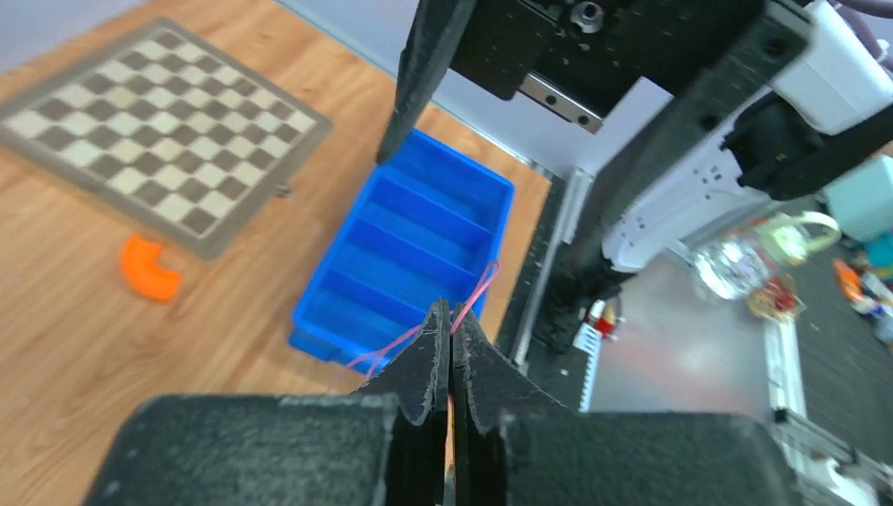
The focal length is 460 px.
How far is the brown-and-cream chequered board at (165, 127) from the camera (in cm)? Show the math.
Actual size ≈ 29.7 cm
Opposite edges: (64, 68), (279, 194)
Apparent size = √((279 - 64)² + (194 - 68)²) = 249 px
Distance from the camera = focal length · actual size / apparent size = 460 · 29.7 / 249 = 54.9 cm
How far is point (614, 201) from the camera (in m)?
0.188
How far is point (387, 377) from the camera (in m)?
0.086
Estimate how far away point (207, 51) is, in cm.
65.8
